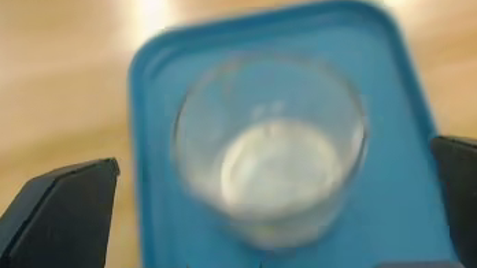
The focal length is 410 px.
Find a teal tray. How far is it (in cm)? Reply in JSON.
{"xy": [391, 78], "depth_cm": 24.3}
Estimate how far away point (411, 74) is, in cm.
23.7
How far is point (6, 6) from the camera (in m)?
0.294
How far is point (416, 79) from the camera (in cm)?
23.3
